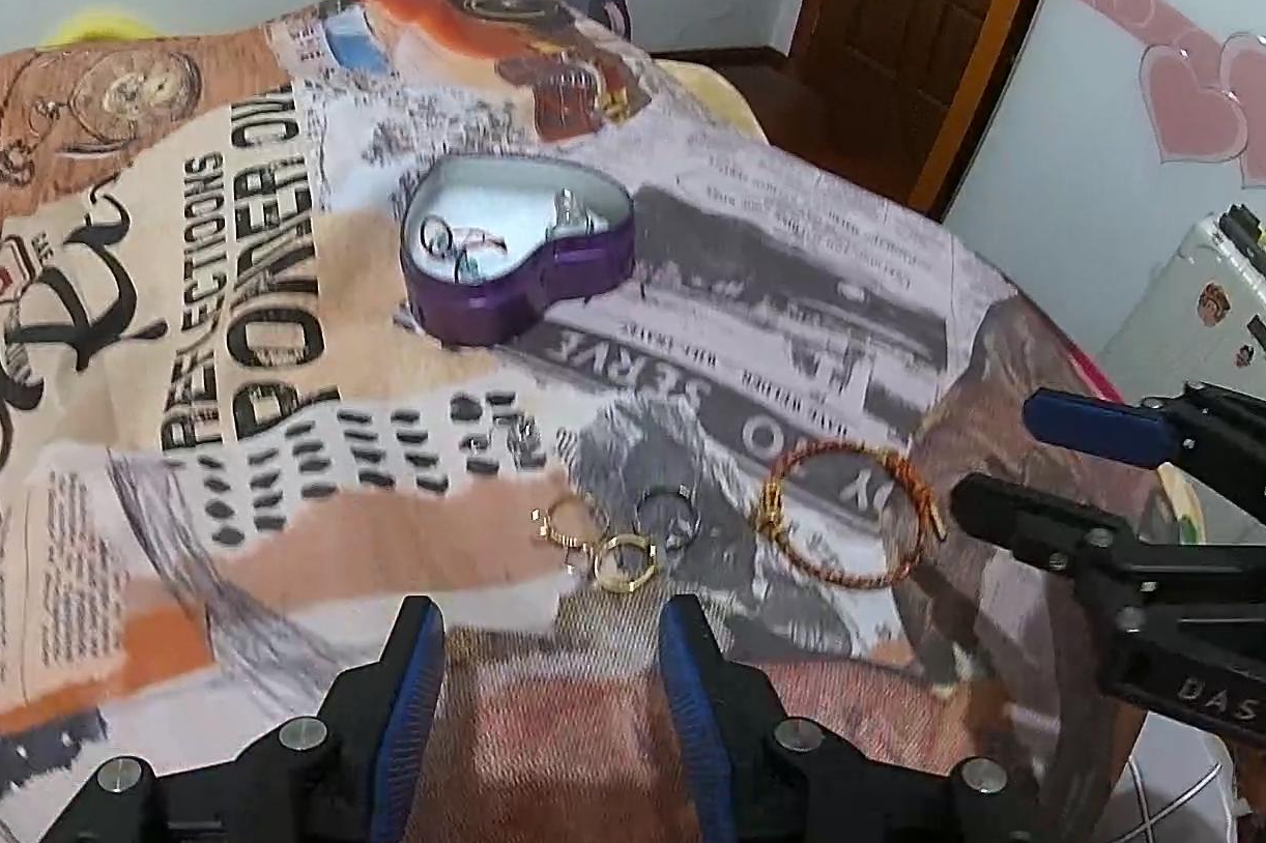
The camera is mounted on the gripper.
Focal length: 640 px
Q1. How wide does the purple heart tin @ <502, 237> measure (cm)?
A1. To grasp the purple heart tin @ <502, 237>, the gripper must open about 9.8 centimeters.

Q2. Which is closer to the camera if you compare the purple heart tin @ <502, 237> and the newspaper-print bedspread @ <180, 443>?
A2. Comparing the purple heart tin @ <502, 237> with the newspaper-print bedspread @ <180, 443>, the nearer to the camera is the newspaper-print bedspread.

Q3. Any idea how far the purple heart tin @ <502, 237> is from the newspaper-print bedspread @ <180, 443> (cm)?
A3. The Euclidean distance from the purple heart tin @ <502, 237> to the newspaper-print bedspread @ <180, 443> measures 15.1 centimeters.

